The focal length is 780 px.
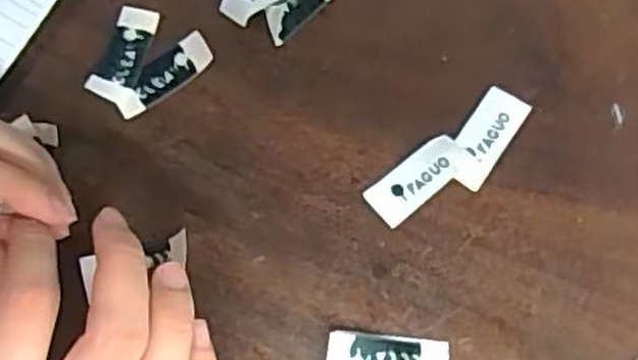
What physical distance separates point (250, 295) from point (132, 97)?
0.340 feet

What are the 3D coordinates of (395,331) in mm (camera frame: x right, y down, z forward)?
(32, 63, 320)

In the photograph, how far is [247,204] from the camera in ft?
1.109

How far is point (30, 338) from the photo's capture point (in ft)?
0.773

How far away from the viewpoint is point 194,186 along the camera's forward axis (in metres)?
0.340

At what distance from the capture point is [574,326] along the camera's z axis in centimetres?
32.4

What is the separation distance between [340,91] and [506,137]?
0.251ft

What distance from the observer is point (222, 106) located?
0.351 m

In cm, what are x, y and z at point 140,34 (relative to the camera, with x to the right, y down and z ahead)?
(-8.2, -6.6, 36.0)

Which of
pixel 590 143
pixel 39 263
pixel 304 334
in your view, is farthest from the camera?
pixel 590 143

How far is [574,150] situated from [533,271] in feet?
0.190

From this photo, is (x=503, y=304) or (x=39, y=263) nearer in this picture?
(x=39, y=263)

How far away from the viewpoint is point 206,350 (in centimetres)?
25.4

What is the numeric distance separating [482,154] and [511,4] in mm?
78

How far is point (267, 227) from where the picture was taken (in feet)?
1.096

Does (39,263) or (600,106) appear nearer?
(39,263)

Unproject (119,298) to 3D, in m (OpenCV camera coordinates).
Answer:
(-0.060, 0.035, 0.230)

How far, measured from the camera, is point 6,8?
0.346m

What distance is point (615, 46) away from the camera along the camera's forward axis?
0.368 meters

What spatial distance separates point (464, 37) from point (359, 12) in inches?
1.95

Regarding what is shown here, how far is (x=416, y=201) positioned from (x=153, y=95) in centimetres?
12.6

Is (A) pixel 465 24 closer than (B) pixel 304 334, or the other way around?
(B) pixel 304 334

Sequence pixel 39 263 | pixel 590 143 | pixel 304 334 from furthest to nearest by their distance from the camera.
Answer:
pixel 590 143 > pixel 304 334 > pixel 39 263
